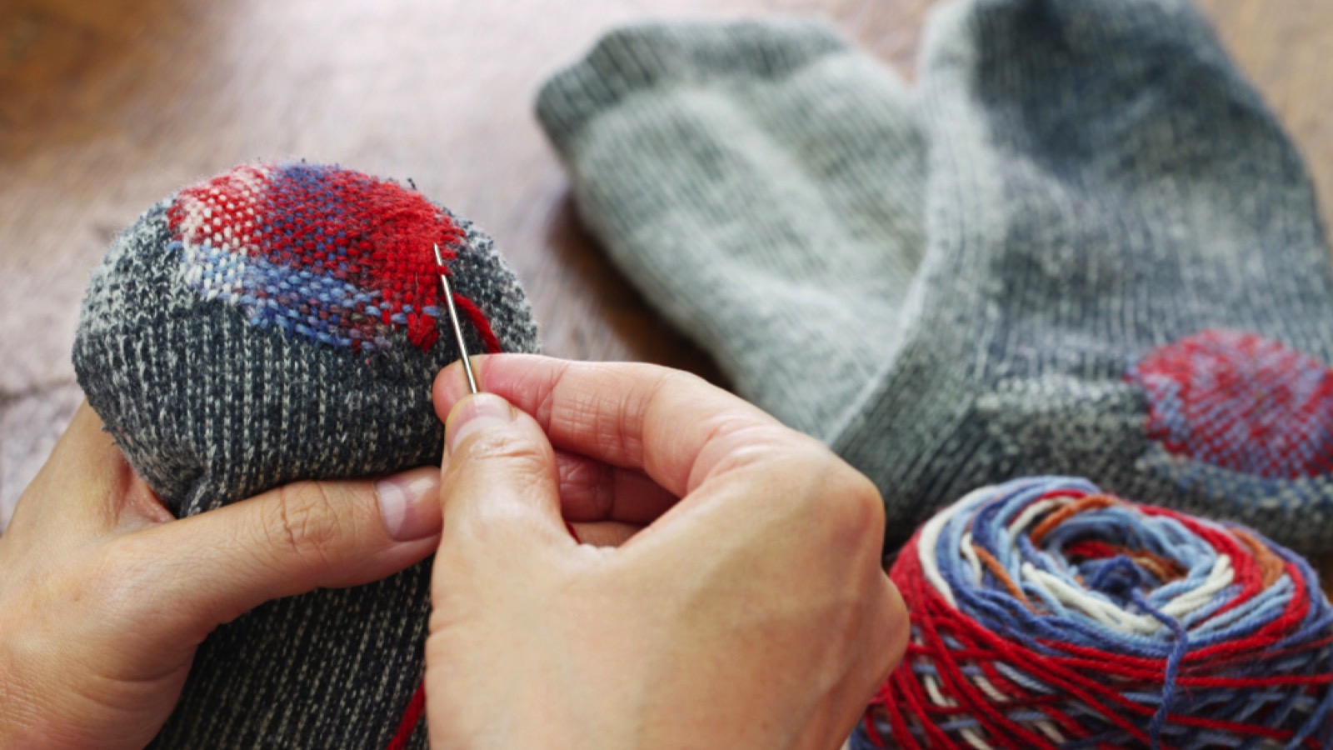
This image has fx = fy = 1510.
**How far away does the spot at 303,475 sit from the point where this was shot?**
299 mm

**If you measured straight from the darning needle @ 456,323 to the grey wool sock @ 290,399 with a ruler, what would you get?**
36 mm

**Report the depth value at the grey wool sock @ 290,399.**
293 mm

**how far apart the spot at 303,475 and the spot at 591,617**
73 mm

**Please report the distance between the lens and the darning needle @ 456,323.**
301 mm

**Is it more than 200 mm from the camera to the spot at 202,211? (Y/N)**
Y

